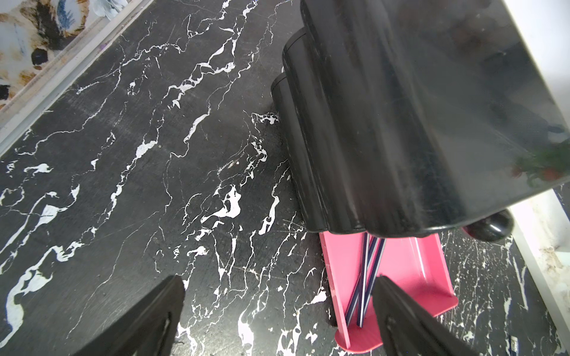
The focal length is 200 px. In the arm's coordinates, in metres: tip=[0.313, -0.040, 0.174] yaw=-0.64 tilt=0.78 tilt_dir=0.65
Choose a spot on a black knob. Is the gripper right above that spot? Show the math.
Black knob: at (491, 229)
Spot straight below the gripper: (244, 255)
Error right in the picture ≈ 0.164 m
Error up in the picture ≈ 0.026 m
Picture right, in the arm's axes = (cos(yaw), sin(yaw)) = (cos(-0.64), sin(-0.64)) = (0.802, -0.597)
Picture up, in the arm's axes = (-sin(yaw), cos(yaw)) = (0.597, 0.802)
Move = error right * picture right + error up * picture up = 0.164 * (0.802, -0.597) + 0.026 * (0.597, 0.802) = (0.147, -0.077) m
Target = tip + move = (0.313, -0.040) + (0.147, -0.077) = (0.460, -0.117) m
Distance to move = sqrt(0.147^2 + (-0.077)^2) = 0.166 m
Lined up (within 0.02 m)? 0.166 >= 0.02, so no
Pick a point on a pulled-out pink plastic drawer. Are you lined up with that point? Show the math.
Pulled-out pink plastic drawer: at (412, 262)
Spot straight below the gripper: (244, 255)
Error right in the picture ≈ 0.247 m
Error up in the picture ≈ -0.015 m
Picture right, in the arm's axes = (cos(yaw), sin(yaw)) = (cos(-0.64), sin(-0.64)) = (0.802, -0.597)
Picture up, in the arm's axes = (-sin(yaw), cos(yaw)) = (0.597, 0.802)
Move = error right * picture right + error up * picture up = 0.247 * (0.802, -0.597) + (-0.015) * (0.597, 0.802) = (0.189, -0.159) m
Target = tip + move = (0.313, -0.040) + (0.189, -0.159) = (0.502, -0.199) m
Distance to move = sqrt(0.189^2 + (-0.159)^2) = 0.247 m
Lined up (within 0.02 m)? 0.247 >= 0.02, so no
